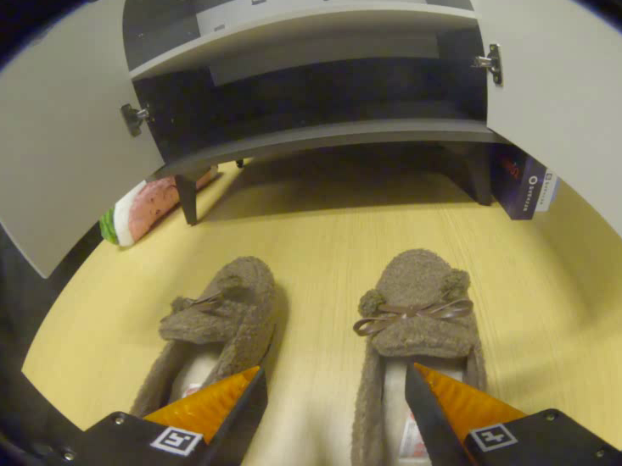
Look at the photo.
Less than 10 cm between the lens and the dark box near <526, 184>? (Y/N) N.
Need depth of the shoe cabinet near <316, 61> from the camera. 47.0 cm.
Give the depth of the spot at <340, 202> relative to the camera. 40.7 cm.
Estimate the camera's range to the spot at <202, 207>. 50.1 cm.
which is nearer, the spot at <327, 274> or the spot at <298, 463> The spot at <298, 463>.
Is the gap between the camera and the spot at <143, 336> smaller than 40 cm? (Y/N) Y.
Please tell me whether the spot at <225, 195> or the spot at <512, 93> is farther from the camera. The spot at <225, 195>.
How far are the shoe cabinet near <316, 61> and the dark box near <526, 184> from each other? 47.8 cm.
